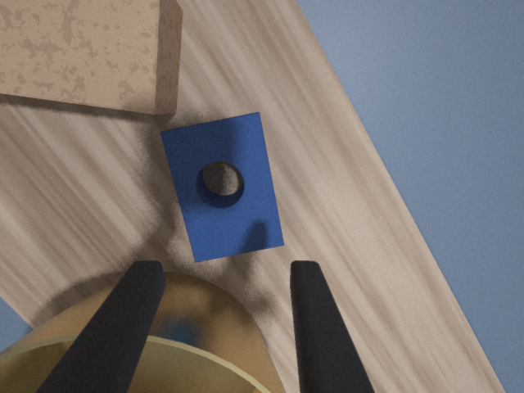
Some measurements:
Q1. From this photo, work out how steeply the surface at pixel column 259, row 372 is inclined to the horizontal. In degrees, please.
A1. 81°.

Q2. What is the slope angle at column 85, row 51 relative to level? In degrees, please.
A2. 0°.

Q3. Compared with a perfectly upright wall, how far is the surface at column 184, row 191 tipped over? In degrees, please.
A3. 90°.

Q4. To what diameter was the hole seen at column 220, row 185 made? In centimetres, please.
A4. 2.1cm.

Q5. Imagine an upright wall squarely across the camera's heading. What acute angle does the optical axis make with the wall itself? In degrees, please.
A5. 15°.

